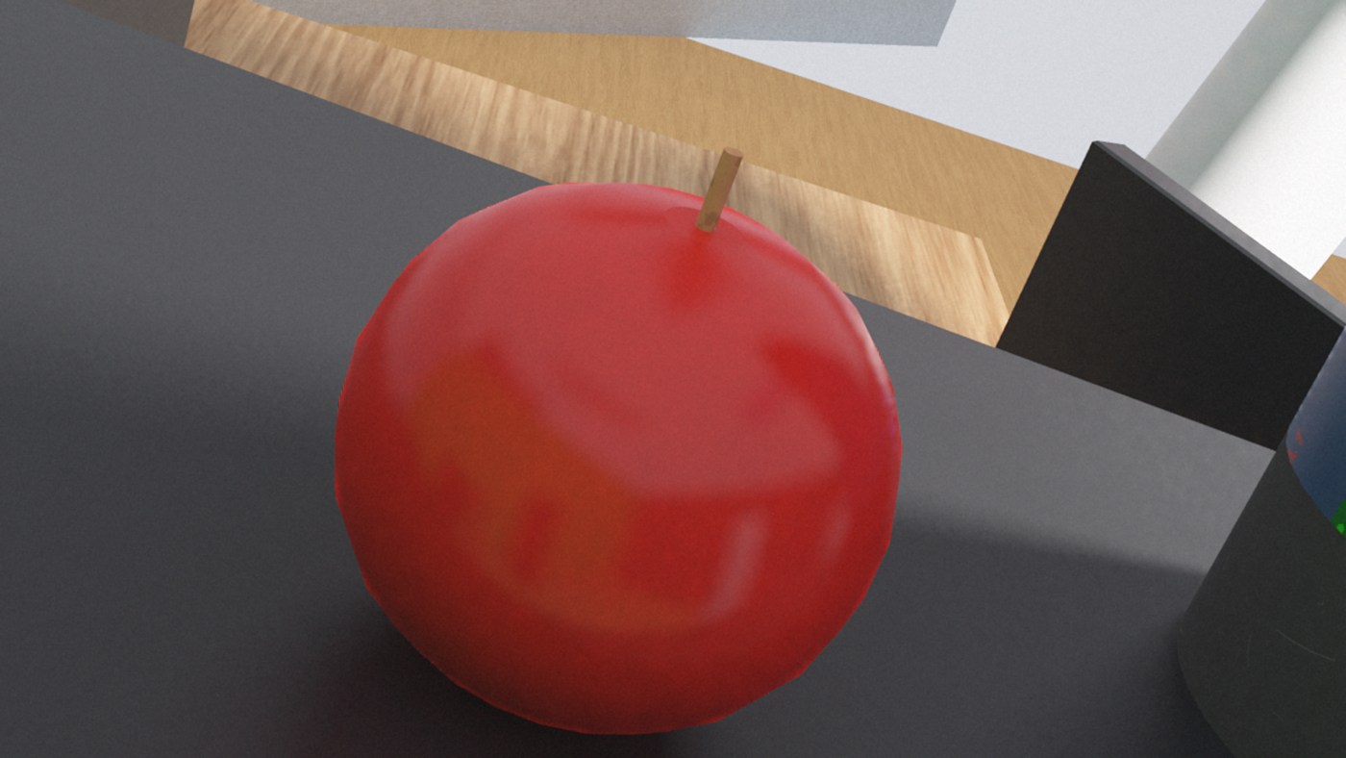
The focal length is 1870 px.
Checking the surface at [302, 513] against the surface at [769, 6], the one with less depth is the surface at [302, 513].
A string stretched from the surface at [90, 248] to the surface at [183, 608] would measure 95 mm.
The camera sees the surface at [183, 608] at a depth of 237 mm.
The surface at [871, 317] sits 396 mm from the camera.
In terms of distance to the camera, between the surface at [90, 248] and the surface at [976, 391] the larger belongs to the surface at [976, 391].
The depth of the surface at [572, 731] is 242 mm.
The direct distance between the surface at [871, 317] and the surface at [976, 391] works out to 29 mm.
